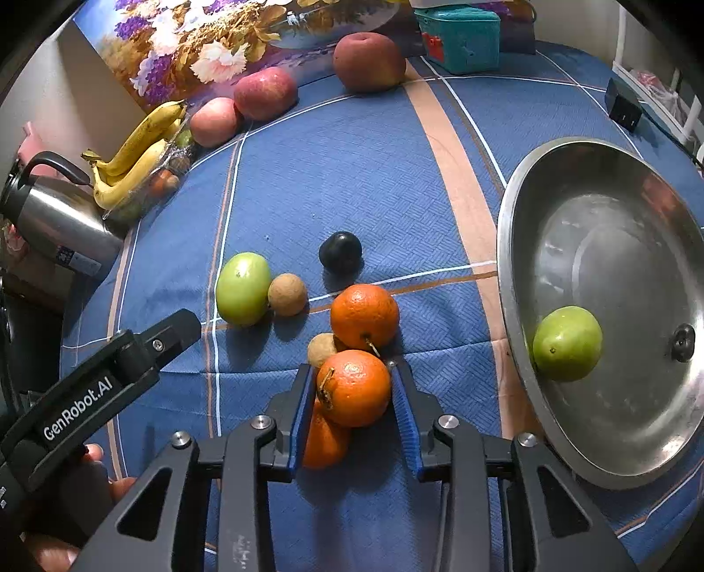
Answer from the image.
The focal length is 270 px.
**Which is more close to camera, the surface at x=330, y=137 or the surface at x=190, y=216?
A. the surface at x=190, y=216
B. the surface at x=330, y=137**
B.

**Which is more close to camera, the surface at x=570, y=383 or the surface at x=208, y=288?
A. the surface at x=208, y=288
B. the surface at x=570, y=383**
B.

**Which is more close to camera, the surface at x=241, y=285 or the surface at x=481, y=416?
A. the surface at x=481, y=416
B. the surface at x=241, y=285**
A.

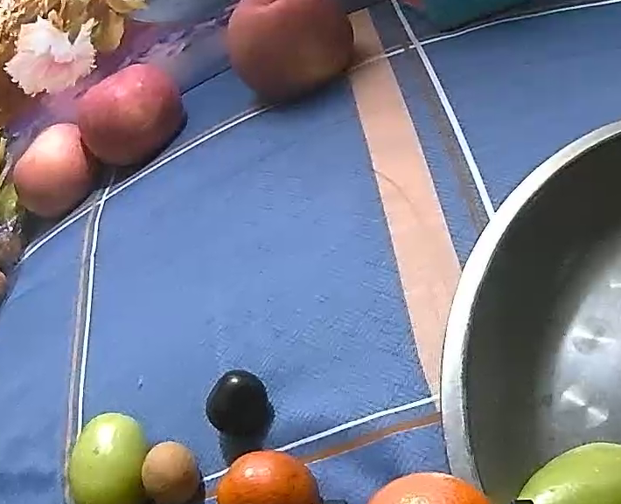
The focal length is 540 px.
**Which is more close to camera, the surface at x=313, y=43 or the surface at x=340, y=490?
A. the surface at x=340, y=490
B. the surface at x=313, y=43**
A.

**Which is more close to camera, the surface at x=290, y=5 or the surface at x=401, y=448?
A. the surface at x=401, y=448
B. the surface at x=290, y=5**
A.

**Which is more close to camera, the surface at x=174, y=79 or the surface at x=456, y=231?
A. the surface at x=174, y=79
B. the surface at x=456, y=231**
B.

